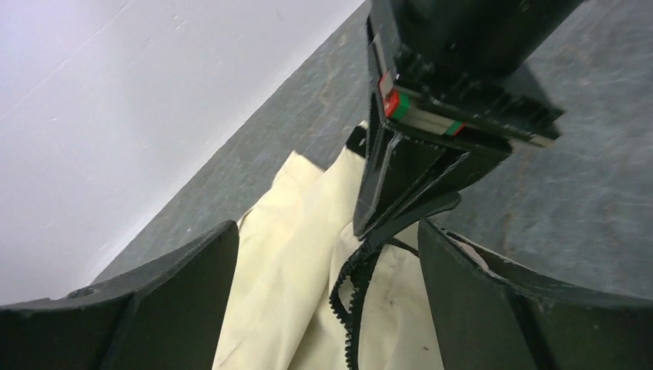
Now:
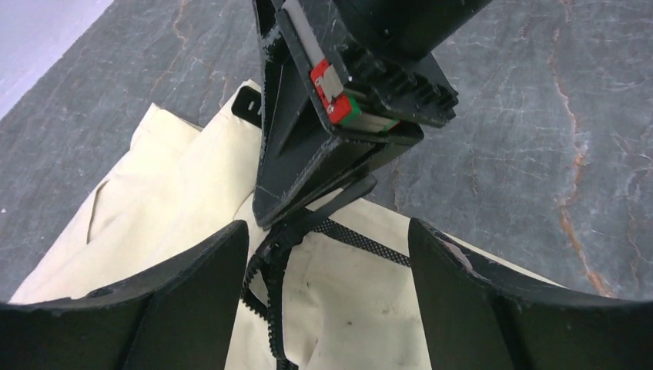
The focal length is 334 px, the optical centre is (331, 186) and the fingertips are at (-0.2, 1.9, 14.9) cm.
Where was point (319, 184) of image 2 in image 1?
[400, 192]
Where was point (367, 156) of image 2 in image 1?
[444, 165]
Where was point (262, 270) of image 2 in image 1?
[351, 277]
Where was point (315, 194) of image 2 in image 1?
[402, 206]
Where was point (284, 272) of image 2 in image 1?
[369, 283]
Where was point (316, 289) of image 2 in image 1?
[397, 308]
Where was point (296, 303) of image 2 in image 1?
[376, 316]
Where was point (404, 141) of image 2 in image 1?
[483, 151]
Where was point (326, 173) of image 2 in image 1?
[402, 178]
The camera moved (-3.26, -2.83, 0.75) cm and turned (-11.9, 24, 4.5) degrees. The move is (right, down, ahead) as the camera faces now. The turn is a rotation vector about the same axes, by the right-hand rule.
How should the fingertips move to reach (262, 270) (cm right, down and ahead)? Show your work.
Same point in image 1: (351, 277)
Lens distortion: small
Corrected for the turn = (351, 277) rotated by (11.9, -24, -4.5) degrees = (212, 212)
Shift in y = 212 − 270 = -58 px
Pixels from centre = 212 − 186 = 26 px
Depth = (focal length × move down − pixels from centre × move ahead) ÷ shift = (334 × (-2.83) − 26 × 0.75) ÷ (-58) = (-945.22 − 19.5) ÷ (-58) = -964.72 ÷ (-58) = 16.6 cm
Right of the camera = (x − centre x) × depth ÷ focal length = (262 − 331) × 16.6 ÷ 334 = -3.4 cm
Down from the camera = (y − centre y) × depth ÷ focal length = (270 − 186) × 16.6 ÷ 334 = 4.2 cm
From the fingertips = (right, down, depth) − fingertips = (-3.4, 4.2, 16.6) − (-0.2, 1.9, 14.9) = (-3.2, 2.3, 1.7) cm
Would the fingertips close on that exact spot? no
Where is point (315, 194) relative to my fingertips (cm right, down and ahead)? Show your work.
Same point in image 1: (402, 206)
Lens distortion: small
Corrected for the turn = (402, 206) rotated by (11.9, -24, -4.5) degrees = (258, 135)
Shift in y = 135 − 194 = -59 px
Pixels from centre = 135 − 186 = -51 px
Depth = (focal length × move down − pixels from centre × move ahead) ÷ shift = (334 × (-2.83) − (-51) × 0.75) ÷ (-59) = (-945.22 − (-38.25)) ÷ (-59) = -906.97 ÷ (-59) = 15.4 cm
Right of the camera = (x − centre x) × depth ÷ focal length = (315 − 331) × 15.4 ÷ 334 = -0.7 cm
Down from the camera = (y − centre y) × depth ÷ focal length = (194 − 186) × 15.4 ÷ 334 = 0.4 cm
From the fingertips = (right, down, depth) − fingertips = (-0.7, 0.4, 15.4) − (-0.2, 1.9, 14.9) = (-0.5, -1.5, 0.5) cm
Would the fingertips close on that exact spot? maybe
